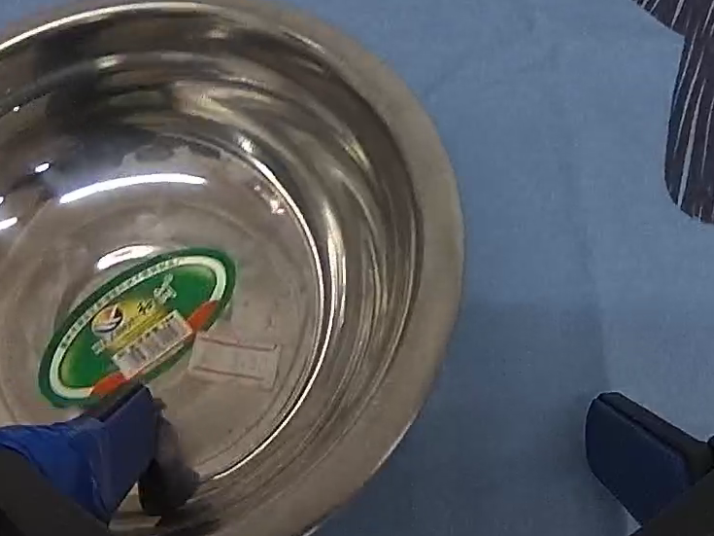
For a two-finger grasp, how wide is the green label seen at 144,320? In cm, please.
2.4 cm.
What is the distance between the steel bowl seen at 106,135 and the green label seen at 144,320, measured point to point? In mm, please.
49 mm.
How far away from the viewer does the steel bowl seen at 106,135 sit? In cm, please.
17.3 cm.
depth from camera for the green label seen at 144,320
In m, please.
0.158 m.
